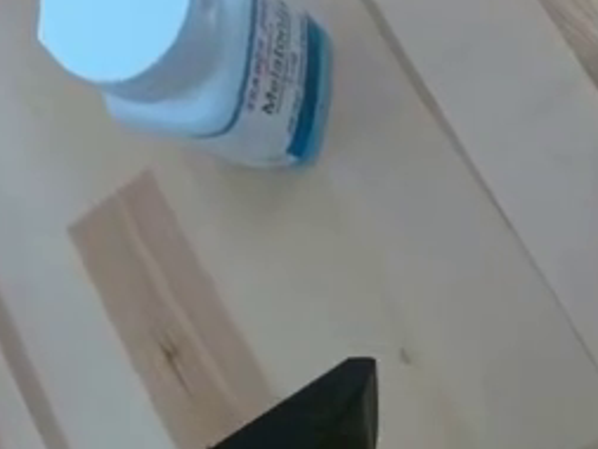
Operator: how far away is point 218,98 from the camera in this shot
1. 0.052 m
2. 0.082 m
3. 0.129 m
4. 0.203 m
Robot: 4
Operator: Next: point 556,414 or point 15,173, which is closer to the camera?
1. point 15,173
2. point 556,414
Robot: 2
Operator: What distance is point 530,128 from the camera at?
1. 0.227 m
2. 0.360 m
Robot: 1
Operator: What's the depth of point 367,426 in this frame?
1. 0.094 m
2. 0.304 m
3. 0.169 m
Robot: 1
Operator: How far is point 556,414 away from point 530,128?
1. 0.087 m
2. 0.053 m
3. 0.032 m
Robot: 1
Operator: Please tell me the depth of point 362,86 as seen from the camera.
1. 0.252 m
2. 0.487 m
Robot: 1
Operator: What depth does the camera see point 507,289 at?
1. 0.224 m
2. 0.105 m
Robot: 1
